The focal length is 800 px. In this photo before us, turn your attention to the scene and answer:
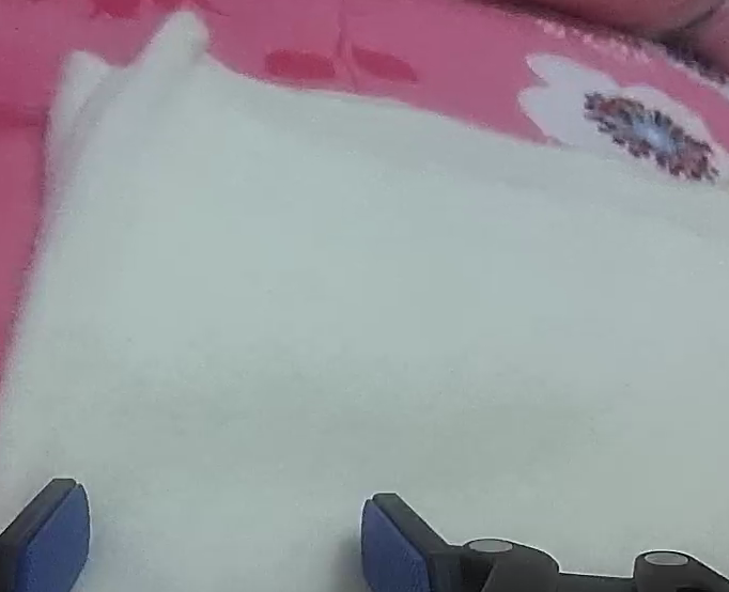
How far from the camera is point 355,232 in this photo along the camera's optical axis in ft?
0.754

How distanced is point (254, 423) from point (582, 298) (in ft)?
0.389

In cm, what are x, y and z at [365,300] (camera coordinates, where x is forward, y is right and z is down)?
(20.5, 0.0, 0.1)

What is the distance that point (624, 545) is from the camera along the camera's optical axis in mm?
175

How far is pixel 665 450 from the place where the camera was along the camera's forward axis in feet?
0.659

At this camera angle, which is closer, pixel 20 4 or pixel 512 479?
pixel 512 479

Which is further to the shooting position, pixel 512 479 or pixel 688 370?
pixel 688 370

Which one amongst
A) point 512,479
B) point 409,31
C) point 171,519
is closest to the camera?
point 171,519

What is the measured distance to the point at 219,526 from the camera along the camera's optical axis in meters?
0.146

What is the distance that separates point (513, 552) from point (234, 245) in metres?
0.126

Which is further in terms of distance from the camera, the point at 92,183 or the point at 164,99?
the point at 164,99

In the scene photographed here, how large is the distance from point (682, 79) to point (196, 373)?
0.753 m

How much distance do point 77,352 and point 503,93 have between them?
0.432m

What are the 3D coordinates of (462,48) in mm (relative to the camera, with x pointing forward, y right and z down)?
(577, 77, -183)

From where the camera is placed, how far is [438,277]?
0.733 ft

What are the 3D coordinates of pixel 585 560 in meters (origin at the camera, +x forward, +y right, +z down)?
(0.168, 0.051, 0.058)

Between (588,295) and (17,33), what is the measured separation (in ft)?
0.998

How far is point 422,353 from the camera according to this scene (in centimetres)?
19.6

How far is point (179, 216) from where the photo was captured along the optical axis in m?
0.208

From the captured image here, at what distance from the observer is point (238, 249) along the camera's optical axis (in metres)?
0.205

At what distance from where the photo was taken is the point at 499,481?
0.179 metres

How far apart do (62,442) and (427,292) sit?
107 mm

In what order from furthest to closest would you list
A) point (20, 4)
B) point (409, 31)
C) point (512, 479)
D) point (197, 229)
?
1. point (409, 31)
2. point (20, 4)
3. point (197, 229)
4. point (512, 479)
